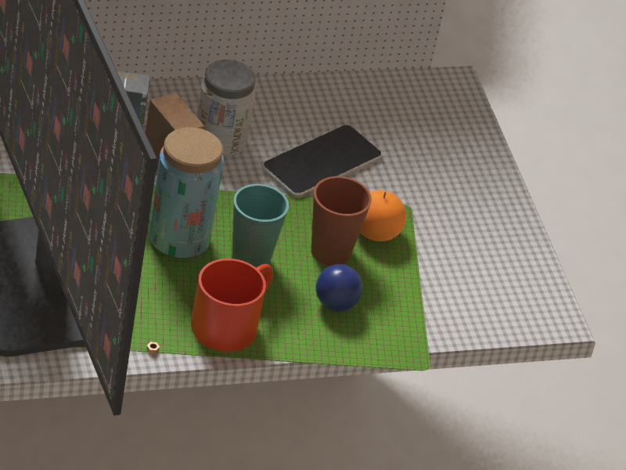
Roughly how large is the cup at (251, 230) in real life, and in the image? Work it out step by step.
Physical size ≈ 9.5 cm
Edges: (242, 260), (266, 185)
Size in pixels = √((266 − 242)² + (260 − 185)²) = 79 px
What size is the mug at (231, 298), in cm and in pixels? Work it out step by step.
Physical size ≈ 10.8 cm
Edges: (223, 350), (238, 260)
Size in pixels = √((238 − 223)² + (350 − 260)²) = 91 px
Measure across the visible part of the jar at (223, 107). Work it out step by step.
Physical size ≈ 6.8 cm
Edges: (198, 103), (251, 112)
Size in pixels = √((251 − 198)² + (112 − 103)²) = 54 px
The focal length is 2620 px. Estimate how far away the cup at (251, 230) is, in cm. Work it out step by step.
Depth = focal length × physical size ÷ size in pixels = 2620 × 9.5 ÷ 79 = 315.1 cm
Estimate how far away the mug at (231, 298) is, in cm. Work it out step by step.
Depth = focal length × physical size ÷ size in pixels = 2620 × 10.8 ÷ 91 = 310.9 cm
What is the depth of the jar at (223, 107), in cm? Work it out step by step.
Depth = focal length × physical size ÷ size in pixels = 2620 × 6.8 ÷ 54 = 329.9 cm
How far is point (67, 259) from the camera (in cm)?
296.2
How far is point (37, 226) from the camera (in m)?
3.069
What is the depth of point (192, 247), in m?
3.187
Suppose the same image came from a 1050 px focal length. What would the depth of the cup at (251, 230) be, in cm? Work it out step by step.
Depth = focal length × physical size ÷ size in pixels = 1050 × 9.5 ÷ 79 = 126.3 cm
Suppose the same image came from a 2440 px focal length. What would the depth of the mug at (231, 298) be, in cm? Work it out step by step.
Depth = focal length × physical size ÷ size in pixels = 2440 × 10.8 ÷ 91 = 289.6 cm
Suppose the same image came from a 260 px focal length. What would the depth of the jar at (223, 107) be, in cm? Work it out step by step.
Depth = focal length × physical size ÷ size in pixels = 260 × 6.8 ÷ 54 = 32.7 cm
